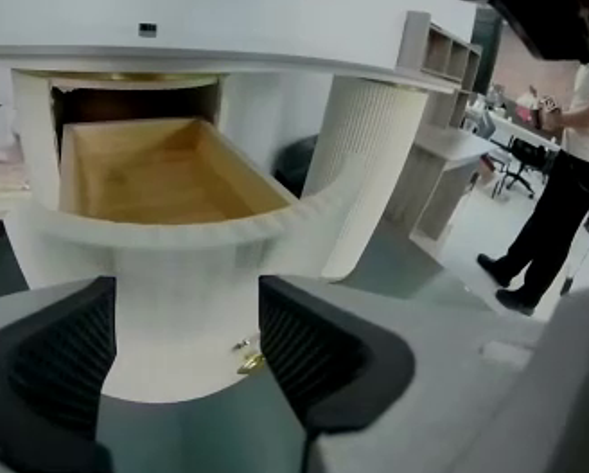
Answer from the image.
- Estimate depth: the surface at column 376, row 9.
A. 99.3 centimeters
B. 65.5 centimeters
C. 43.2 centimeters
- A
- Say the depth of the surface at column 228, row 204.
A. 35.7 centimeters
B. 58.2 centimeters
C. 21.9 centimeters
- A
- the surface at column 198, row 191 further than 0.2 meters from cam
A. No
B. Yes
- B
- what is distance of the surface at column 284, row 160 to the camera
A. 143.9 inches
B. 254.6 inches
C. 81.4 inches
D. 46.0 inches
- D
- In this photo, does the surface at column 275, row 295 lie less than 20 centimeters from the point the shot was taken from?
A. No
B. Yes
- B
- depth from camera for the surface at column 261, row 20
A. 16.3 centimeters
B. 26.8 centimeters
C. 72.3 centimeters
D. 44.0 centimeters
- C
